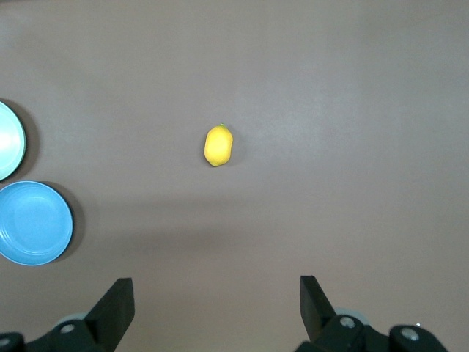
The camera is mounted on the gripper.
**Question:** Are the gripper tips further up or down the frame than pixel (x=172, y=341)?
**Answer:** Up

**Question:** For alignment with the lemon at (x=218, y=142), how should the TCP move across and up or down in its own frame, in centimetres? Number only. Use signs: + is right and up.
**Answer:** (-2.1, 8.1)

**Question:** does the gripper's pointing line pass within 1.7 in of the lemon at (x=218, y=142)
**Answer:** Nope

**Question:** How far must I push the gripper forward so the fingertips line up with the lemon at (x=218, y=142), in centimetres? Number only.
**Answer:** 42.9

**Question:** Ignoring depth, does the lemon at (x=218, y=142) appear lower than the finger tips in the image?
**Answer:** Nope

